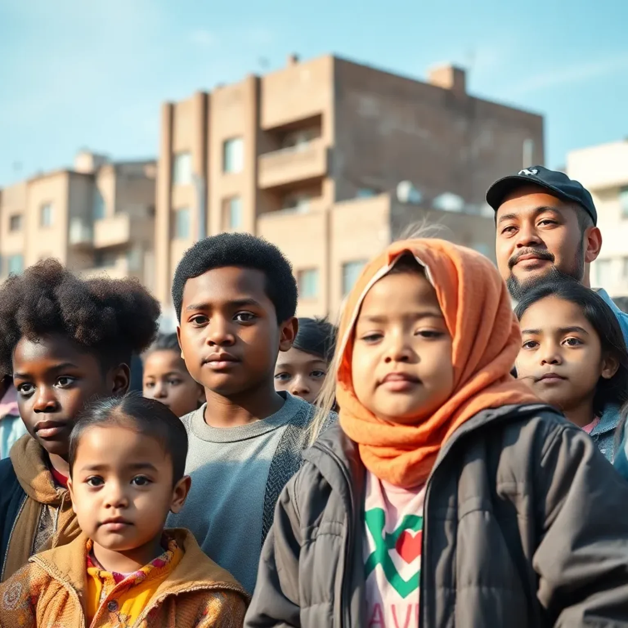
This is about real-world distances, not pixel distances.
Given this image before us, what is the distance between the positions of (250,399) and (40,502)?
81 cm

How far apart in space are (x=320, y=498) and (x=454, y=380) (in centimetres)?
46

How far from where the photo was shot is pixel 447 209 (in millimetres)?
30219

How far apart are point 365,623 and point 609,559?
1.97 ft

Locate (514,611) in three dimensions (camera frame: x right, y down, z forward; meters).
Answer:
(0.46, 0.68, 2.25)

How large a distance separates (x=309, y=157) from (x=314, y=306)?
4.74m

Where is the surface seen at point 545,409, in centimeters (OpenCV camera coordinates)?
(57, 23, 241)

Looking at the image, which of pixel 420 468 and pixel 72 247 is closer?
pixel 420 468

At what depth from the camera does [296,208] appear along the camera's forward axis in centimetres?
3266

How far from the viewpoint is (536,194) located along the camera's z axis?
167 inches

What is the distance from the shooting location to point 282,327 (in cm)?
358

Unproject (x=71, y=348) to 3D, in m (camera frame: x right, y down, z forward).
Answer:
(-0.87, 0.12, 3.56)

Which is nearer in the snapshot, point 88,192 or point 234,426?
point 234,426

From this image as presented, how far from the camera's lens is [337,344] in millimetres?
2660

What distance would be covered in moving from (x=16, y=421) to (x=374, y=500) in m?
3.18

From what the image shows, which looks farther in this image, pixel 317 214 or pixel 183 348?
pixel 317 214

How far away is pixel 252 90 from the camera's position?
108ft

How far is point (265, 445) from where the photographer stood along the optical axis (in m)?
3.32

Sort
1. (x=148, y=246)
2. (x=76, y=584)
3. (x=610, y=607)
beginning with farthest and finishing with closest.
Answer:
(x=148, y=246) > (x=76, y=584) > (x=610, y=607)

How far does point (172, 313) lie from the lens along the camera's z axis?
57.9 ft

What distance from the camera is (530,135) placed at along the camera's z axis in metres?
36.6

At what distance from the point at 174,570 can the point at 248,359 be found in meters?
0.74

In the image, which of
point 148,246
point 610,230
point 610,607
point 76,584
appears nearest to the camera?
point 610,607
